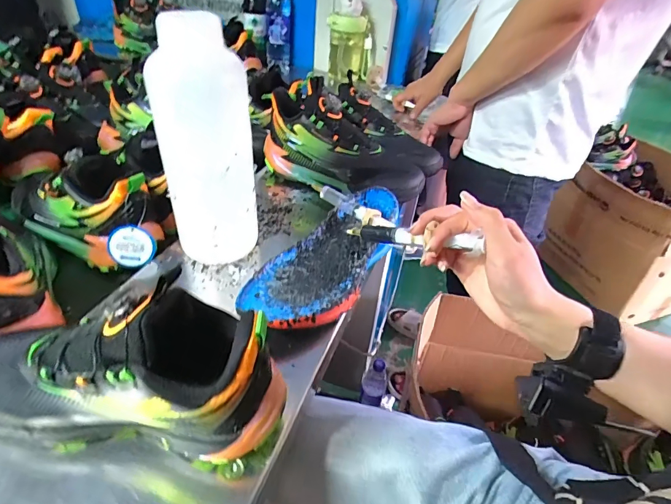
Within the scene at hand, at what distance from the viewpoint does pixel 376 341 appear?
4.031ft

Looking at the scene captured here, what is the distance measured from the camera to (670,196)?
5.013ft

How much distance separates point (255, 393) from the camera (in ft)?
0.926

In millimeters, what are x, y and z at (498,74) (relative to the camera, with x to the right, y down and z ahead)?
(252, -275, 626)

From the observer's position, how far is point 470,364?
997 millimetres

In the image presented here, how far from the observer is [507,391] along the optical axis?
1.045m

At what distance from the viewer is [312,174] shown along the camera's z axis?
0.613m

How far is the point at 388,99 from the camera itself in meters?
0.979

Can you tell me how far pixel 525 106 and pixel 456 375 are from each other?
645mm

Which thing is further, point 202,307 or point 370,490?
point 370,490

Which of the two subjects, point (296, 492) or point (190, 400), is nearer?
point (190, 400)

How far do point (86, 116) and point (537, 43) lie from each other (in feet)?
2.470

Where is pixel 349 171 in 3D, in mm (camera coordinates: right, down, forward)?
(19, -115, 582)

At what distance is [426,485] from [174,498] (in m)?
0.222

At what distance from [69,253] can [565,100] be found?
0.748 meters

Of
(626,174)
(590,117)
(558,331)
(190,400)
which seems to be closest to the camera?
(190,400)

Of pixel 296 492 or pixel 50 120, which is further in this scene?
pixel 50 120

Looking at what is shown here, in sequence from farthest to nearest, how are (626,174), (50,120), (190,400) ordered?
(626,174) → (50,120) → (190,400)

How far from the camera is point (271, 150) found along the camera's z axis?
62.7cm

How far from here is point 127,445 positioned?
1.041ft

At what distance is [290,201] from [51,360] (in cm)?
38.6

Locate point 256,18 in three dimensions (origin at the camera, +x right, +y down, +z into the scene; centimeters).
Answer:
(-20.3, -59.8, 103.4)

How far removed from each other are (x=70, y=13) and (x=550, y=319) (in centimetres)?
162.0
